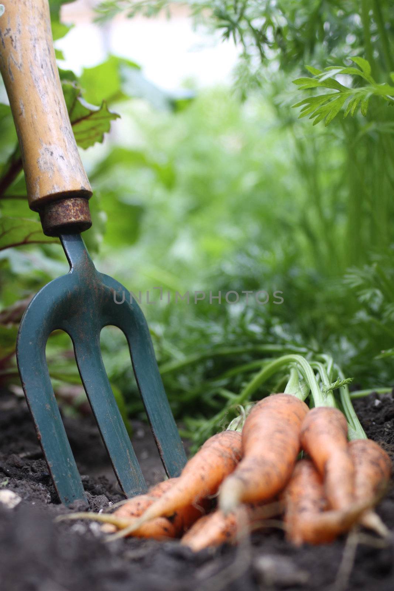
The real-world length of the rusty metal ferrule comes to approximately 1 inch.
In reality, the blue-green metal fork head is 3 inches wide.
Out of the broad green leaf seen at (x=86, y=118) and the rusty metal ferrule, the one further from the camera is the broad green leaf.
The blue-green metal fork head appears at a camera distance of 14 inches.
